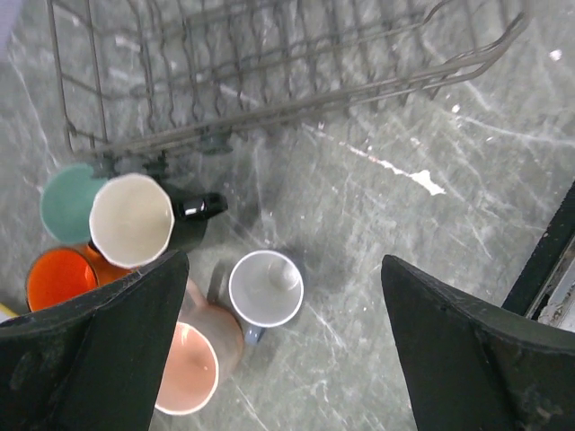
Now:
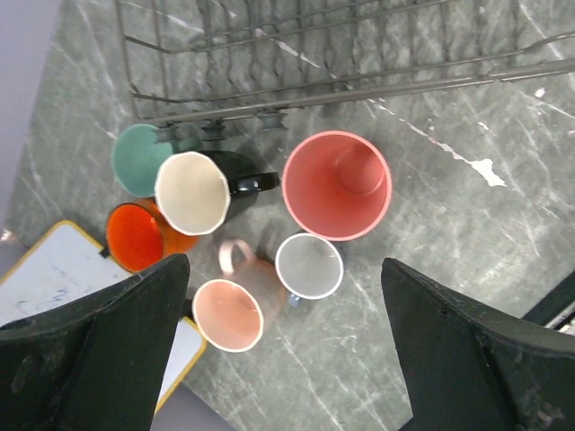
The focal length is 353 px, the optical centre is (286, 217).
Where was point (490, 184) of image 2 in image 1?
[432, 193]
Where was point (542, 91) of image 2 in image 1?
[457, 107]
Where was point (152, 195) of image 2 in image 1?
[86, 239]
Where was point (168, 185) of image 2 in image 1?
[105, 214]
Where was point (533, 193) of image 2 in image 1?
[471, 197]
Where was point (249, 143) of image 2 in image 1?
[194, 182]
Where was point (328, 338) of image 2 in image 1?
[295, 389]
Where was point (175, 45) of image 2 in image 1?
[116, 94]
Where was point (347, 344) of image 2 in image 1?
[317, 392]
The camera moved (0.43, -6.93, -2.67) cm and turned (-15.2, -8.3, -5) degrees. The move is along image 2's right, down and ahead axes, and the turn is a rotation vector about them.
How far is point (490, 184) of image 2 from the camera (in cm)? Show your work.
In image 1: (432, 193)
Lens distortion: small
With the camera's turn undone = (432, 193) rotated by (15.2, 8.3, 5) degrees = (513, 106)
Parallax in y = 106 - 184 = -78 px
Pixels from centre = 106 - 217 = -111 px
Depth = (focal length * move down - pixels from centre * move ahead) / parallax = (353 * (-6.93) - (-111) * (-2.67)) / (-78) = (-2446.29 - 296.37) / (-78) = -2742.66 / (-78) = 35.2 cm
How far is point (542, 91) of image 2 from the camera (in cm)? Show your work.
In image 1: (457, 107)
Lens distortion: small
With the camera's turn undone = (457, 107) rotated by (15.2, 8.3, 5) degrees = (571, -3)
Parallax in y = -3 - 91 = -94 px
Pixels from centre = -3 - 217 = -220 px
Depth = (focal length * move down - pixels from centre * move ahead) / parallax = (353 * (-6.93) - (-220) * (-2.67)) / (-94) = (-2446.29 - 587.4) / (-94) = -3033.69 / (-94) = 32.3 cm
